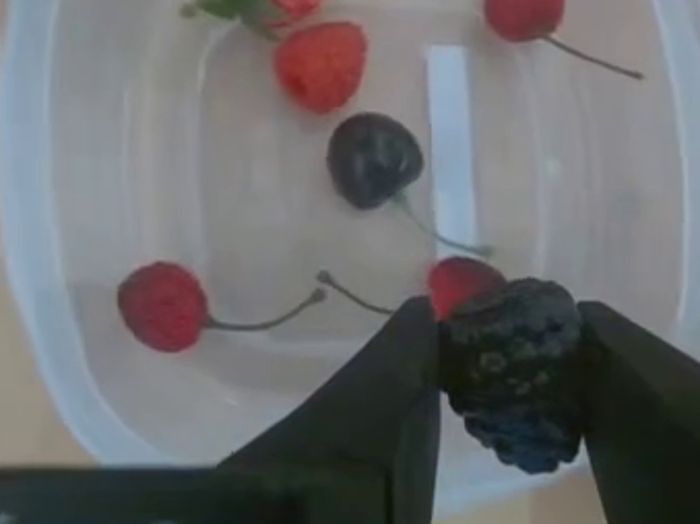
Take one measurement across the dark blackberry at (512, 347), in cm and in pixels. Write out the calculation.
True span ≈ 2.6 cm
Endpoints: (512, 281), (512, 465)
Apparent span = 465 - 281 = 184 px
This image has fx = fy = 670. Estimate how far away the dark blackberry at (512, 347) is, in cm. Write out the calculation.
Depth = focal length × true span / apparent span = 670 × 2.6 / 184 = 9.5 cm
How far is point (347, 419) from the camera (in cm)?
6.5
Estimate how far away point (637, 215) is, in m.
0.216
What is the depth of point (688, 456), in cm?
6.5
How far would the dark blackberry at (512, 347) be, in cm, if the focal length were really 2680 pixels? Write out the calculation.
Depth = focal length × true span / apparent span = 2680 × 2.6 / 184 = 37.9 cm
